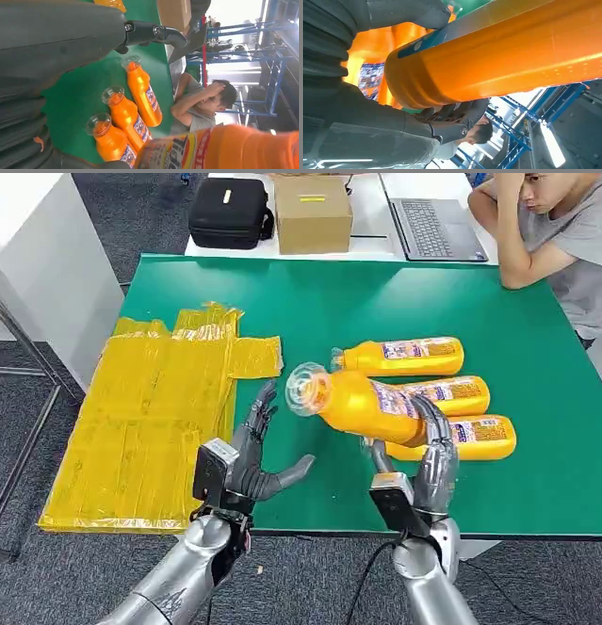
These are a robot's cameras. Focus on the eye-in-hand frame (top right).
The camera's distance to the point at [480, 140] comes out to 89.2 cm.
